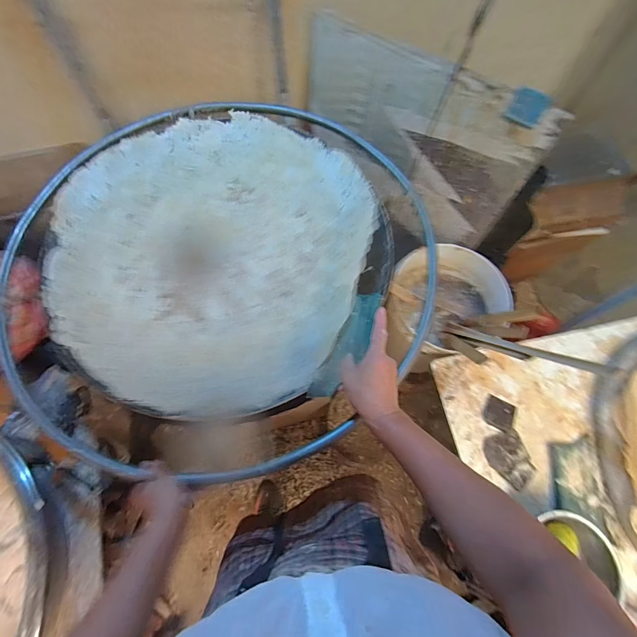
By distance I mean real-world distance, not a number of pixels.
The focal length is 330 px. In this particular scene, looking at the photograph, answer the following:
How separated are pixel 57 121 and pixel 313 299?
0.964 metres

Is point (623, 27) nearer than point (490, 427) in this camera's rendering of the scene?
No

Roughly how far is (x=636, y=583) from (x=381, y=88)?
3.697 feet

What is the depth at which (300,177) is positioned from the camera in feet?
2.286

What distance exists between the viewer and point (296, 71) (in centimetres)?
88.7

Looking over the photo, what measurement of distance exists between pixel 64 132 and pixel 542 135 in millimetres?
1239

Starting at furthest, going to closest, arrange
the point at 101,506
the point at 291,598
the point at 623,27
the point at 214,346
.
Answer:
the point at 623,27 → the point at 101,506 → the point at 214,346 → the point at 291,598

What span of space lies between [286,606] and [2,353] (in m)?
0.637

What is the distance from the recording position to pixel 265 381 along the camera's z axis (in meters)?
0.551

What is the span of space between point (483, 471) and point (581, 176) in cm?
98.1

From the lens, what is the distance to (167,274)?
608 mm

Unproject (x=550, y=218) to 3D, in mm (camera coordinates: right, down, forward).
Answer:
(777, -334, 1117)

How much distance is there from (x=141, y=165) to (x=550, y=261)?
1.782 m

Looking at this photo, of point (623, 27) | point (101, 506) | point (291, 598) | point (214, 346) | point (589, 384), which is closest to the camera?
point (291, 598)

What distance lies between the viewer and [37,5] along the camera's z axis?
627mm

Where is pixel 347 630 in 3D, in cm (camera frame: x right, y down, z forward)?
(2.0, 21.2, 22.6)

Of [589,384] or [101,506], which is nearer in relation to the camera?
[101,506]

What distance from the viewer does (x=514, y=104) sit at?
0.675 m

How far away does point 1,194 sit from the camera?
97.1cm

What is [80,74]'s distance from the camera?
733 mm

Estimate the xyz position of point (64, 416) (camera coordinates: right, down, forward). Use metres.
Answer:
(-0.551, 0.212, 0.722)

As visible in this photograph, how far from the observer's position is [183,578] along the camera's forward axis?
1140mm

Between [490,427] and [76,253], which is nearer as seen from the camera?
[76,253]
